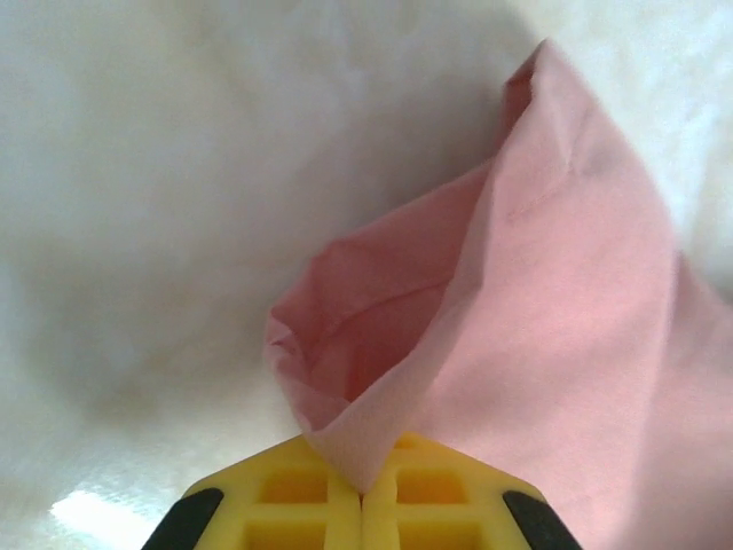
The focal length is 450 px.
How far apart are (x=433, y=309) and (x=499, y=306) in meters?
0.03

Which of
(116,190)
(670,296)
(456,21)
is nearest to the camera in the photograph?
(116,190)

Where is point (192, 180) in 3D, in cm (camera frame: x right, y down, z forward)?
(-3.3, -2.0, 9.0)

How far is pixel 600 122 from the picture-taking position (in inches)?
5.63

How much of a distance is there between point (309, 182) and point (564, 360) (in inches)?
4.20

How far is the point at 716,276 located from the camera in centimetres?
20.7

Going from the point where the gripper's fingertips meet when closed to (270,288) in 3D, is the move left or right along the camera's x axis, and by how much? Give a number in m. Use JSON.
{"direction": "left", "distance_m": 0.021}

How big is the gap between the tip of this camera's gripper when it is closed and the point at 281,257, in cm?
4.4

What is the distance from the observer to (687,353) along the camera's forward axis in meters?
0.20

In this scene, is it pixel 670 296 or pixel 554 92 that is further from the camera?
pixel 670 296

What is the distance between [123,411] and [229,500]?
1.71 inches

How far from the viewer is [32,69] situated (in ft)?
0.25

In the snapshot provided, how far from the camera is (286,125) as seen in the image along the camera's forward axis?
3.85 inches

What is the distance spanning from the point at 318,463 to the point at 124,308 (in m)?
0.05

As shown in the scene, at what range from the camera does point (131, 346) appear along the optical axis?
0.297 ft

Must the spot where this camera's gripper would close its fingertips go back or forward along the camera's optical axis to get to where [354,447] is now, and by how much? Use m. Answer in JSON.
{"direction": "back", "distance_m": 0.018}

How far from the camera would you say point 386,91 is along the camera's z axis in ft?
0.35

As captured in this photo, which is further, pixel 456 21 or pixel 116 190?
pixel 456 21

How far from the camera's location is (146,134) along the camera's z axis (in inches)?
3.35

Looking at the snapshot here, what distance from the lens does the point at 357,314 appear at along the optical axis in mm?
112

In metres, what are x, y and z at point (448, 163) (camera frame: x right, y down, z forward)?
(0.024, -0.031, 0.120)

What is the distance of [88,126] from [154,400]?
5.5cm

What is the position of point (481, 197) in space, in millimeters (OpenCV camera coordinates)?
(33, -22, 120)

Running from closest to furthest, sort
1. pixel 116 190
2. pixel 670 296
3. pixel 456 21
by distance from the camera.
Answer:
pixel 116 190
pixel 456 21
pixel 670 296

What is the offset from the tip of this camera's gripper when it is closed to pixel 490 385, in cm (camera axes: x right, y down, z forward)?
(3.9, -0.2, 4.3)

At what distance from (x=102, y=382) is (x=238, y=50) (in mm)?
72
